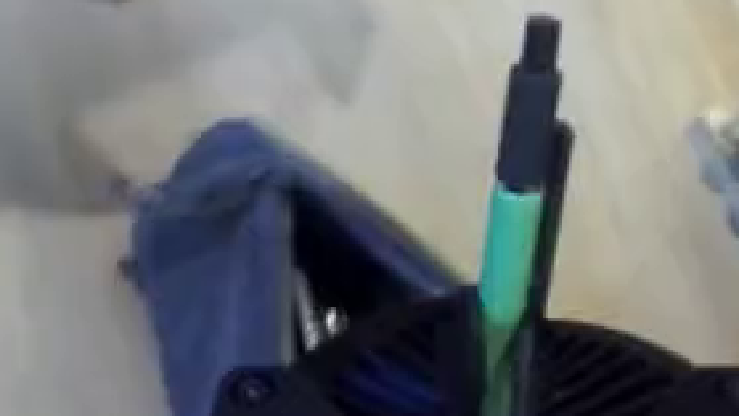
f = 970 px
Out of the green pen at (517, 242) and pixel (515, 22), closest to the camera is the green pen at (517, 242).
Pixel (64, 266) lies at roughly 38 centimetres from the camera.
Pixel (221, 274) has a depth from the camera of 33 centimetres.
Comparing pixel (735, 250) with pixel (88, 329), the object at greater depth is pixel (735, 250).
